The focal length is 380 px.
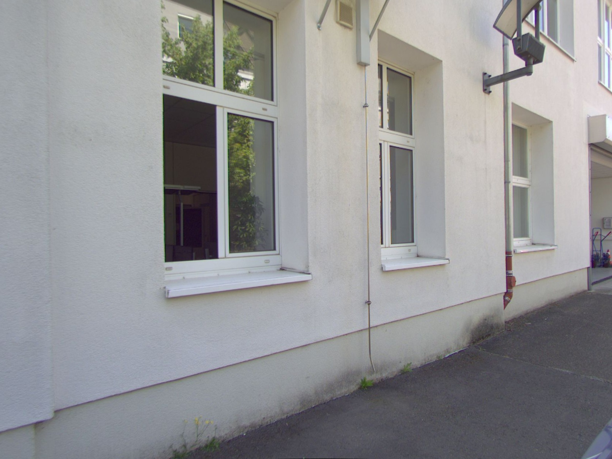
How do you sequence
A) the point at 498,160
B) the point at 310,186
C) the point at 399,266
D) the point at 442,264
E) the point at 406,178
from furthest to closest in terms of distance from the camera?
the point at 498,160
the point at 406,178
the point at 442,264
the point at 399,266
the point at 310,186

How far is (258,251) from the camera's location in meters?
3.31

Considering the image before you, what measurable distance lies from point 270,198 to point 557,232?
6045 millimetres

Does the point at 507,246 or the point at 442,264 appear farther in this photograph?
the point at 507,246

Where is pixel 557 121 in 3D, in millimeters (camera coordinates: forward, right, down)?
(7012, 4802, -1979)

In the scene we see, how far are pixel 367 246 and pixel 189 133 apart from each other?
4.78 m

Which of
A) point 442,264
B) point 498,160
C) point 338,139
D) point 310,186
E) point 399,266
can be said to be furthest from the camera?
point 498,160

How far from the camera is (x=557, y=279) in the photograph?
697 cm

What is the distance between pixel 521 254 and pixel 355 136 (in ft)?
13.2

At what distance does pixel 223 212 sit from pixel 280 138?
879mm

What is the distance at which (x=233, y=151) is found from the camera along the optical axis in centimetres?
313

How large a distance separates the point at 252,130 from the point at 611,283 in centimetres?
965

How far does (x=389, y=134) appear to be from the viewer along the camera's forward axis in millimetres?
4379

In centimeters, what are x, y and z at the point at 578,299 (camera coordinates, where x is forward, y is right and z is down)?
(702, 520, 129)

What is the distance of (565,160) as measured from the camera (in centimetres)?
717

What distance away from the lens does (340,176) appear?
3.37m

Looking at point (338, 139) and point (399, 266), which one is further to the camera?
point (399, 266)

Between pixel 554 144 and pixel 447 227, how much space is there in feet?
13.7

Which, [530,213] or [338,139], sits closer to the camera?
[338,139]

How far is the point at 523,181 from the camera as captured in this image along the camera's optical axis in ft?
22.6

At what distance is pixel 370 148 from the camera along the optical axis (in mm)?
3631

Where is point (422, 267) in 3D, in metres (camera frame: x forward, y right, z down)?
(4.06, 1.26, 0.39)

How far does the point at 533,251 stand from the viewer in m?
6.11
